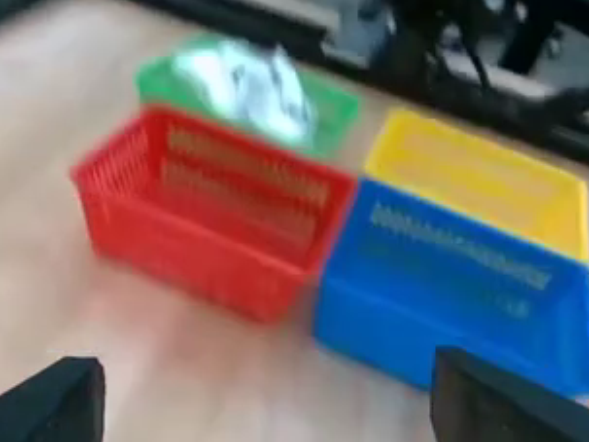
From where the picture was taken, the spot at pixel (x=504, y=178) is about 509 mm away.
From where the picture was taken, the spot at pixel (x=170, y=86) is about 465 mm away.
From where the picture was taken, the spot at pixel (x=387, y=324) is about 337 mm away.
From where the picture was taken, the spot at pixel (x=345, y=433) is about 332 mm away.
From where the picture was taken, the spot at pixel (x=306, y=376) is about 354 mm away.
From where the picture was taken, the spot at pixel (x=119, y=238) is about 360 mm away.
